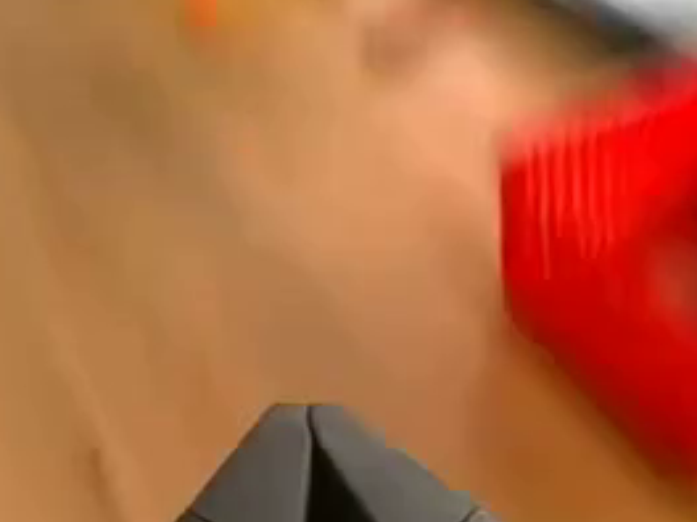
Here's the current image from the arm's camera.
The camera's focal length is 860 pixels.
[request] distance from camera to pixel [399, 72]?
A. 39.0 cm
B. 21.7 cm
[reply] A. 39.0 cm
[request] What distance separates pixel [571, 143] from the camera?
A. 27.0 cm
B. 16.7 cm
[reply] A. 27.0 cm
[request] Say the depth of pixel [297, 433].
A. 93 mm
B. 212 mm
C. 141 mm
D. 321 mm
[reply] A. 93 mm
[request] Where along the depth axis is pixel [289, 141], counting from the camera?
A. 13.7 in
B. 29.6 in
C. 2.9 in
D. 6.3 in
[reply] A. 13.7 in
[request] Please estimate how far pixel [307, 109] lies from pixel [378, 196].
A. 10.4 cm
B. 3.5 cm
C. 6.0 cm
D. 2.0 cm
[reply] C. 6.0 cm
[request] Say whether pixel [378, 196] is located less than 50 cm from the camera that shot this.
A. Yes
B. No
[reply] A. Yes
